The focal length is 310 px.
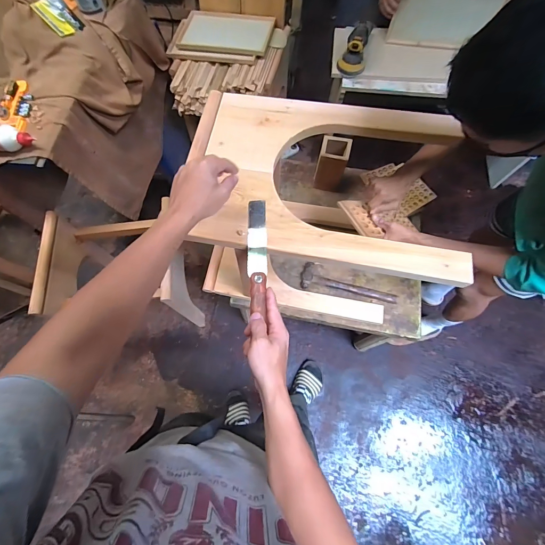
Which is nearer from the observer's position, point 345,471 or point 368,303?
point 368,303

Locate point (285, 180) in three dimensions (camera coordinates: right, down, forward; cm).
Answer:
(4.2, -35.8, 117.1)

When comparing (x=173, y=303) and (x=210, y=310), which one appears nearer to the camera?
(x=173, y=303)

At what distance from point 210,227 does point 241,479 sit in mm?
403

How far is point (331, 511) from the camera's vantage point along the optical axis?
389 mm

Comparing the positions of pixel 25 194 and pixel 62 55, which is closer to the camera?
pixel 62 55

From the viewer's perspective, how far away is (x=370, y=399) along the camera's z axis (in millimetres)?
1452

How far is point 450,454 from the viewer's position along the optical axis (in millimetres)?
1387

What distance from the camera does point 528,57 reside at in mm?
351

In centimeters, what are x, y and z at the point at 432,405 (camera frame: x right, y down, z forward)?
(69.5, 58.1, 145.3)

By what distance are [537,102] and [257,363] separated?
0.476 meters

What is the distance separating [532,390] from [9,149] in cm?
222.4

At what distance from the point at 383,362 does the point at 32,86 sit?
5.808 feet

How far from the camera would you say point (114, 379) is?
4.651ft

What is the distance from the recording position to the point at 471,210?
1.880m

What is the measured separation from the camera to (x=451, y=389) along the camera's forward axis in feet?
4.865

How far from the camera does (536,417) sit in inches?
57.48

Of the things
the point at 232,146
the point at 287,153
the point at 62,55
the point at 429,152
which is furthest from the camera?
the point at 287,153

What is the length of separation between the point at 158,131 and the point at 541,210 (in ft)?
4.752

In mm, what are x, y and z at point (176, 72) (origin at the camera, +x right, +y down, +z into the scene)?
(-453, -936, 1337)

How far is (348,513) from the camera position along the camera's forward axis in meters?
1.314

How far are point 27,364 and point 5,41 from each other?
1.327 metres

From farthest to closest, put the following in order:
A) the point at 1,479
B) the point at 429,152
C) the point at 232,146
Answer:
the point at 429,152, the point at 232,146, the point at 1,479
